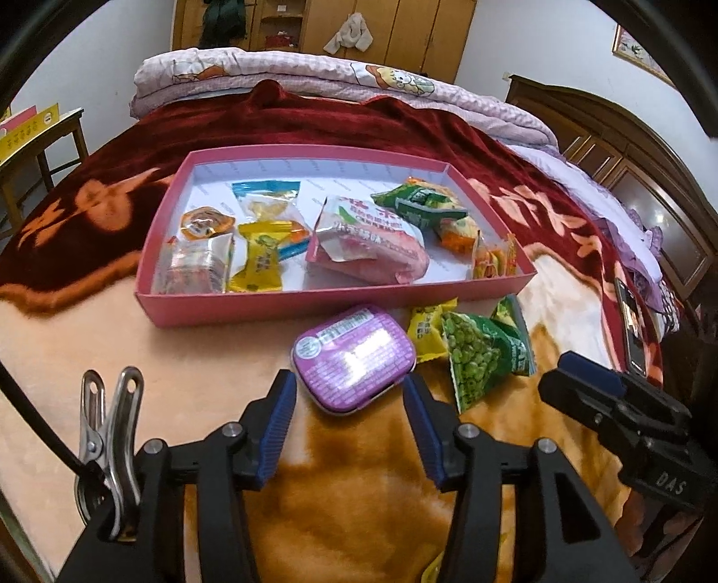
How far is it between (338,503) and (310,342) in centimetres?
8.2

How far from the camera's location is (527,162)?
1.870 feet

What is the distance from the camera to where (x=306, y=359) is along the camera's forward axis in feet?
0.43

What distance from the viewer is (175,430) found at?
0.11m

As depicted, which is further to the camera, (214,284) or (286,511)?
(214,284)

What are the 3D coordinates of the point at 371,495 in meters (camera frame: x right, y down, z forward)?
(0.011, 0.090, 0.108)

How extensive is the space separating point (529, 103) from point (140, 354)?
2.32 meters

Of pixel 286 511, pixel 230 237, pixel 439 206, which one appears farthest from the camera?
pixel 439 206

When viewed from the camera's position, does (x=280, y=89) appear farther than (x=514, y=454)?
Yes

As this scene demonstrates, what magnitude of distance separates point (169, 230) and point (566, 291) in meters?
0.39

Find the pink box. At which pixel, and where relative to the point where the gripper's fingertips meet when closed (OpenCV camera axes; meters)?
[278,306], offset (-0.036, -0.035, 0.009)

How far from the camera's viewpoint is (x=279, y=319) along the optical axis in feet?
0.51

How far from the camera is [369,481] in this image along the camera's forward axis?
0.370ft

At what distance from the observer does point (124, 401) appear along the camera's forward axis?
70 millimetres

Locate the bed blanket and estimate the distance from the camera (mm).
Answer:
[187,371], 126 mm

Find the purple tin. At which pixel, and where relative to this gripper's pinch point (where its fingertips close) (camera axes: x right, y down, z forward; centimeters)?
[352,358], offset (0.3, -1.0, 0.1)

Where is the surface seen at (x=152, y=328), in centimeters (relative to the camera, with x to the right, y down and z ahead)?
(-11.7, 1.3, 13.4)

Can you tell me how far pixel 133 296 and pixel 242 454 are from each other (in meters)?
0.14

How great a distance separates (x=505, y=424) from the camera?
141 mm

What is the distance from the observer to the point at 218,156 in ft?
0.69
